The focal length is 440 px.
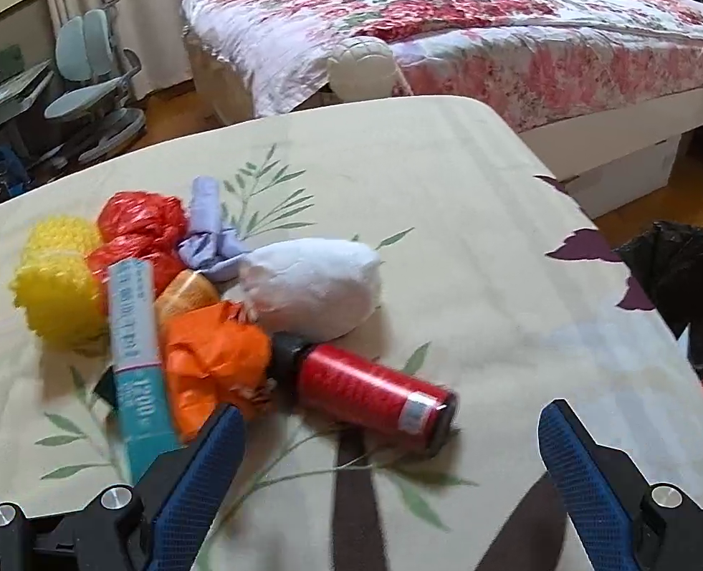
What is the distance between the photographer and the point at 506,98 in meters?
0.683

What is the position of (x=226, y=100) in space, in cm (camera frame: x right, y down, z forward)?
(-48.2, -69.1, 152.1)

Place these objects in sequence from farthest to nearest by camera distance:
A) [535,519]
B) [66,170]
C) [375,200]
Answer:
[66,170] > [375,200] > [535,519]

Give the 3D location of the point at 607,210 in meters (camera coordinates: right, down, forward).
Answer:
(0.764, -0.232, 1.161)

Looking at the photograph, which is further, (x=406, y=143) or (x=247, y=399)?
(x=406, y=143)

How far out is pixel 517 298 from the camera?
0.604 ft

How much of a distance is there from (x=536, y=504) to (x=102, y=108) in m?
2.665

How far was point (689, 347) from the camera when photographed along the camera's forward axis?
312 millimetres

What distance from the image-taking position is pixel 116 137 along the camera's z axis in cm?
194.9

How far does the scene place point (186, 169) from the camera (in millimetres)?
308

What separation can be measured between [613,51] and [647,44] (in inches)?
6.54

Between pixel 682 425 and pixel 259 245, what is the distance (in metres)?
0.215

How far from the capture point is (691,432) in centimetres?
12.8

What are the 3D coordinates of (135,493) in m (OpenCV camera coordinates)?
(-0.043, 0.040, 0.073)

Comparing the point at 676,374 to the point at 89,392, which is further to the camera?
the point at 89,392

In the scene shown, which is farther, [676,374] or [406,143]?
[406,143]

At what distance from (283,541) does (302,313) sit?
8.0 centimetres

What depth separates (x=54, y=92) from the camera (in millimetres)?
1958

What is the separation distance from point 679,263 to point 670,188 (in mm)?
1313

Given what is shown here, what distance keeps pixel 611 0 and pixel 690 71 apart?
1.016ft

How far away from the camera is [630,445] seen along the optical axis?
0.129m

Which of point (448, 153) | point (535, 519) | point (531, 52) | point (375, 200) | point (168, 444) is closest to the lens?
point (535, 519)

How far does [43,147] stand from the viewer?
2.120 metres
